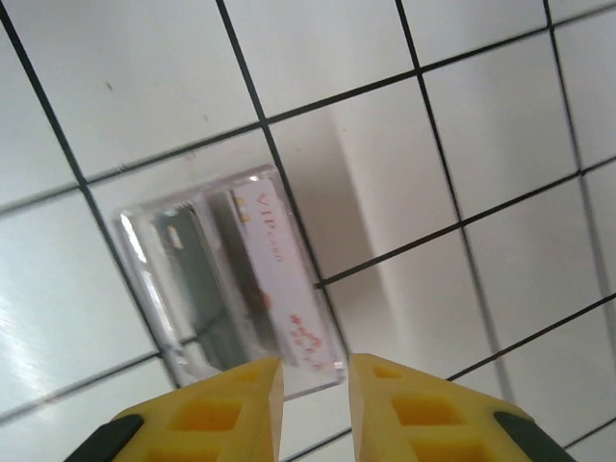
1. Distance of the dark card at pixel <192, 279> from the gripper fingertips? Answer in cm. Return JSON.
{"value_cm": 10.7}
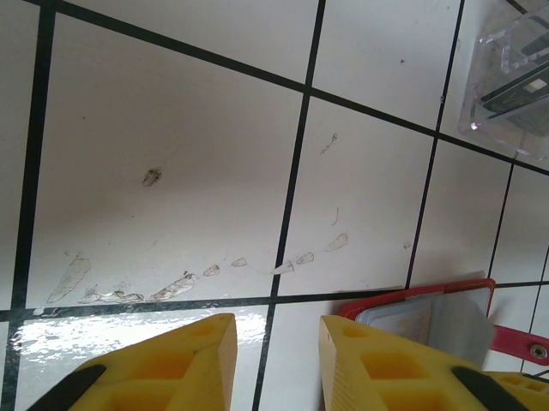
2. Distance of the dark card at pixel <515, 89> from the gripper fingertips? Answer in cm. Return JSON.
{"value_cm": 20.8}
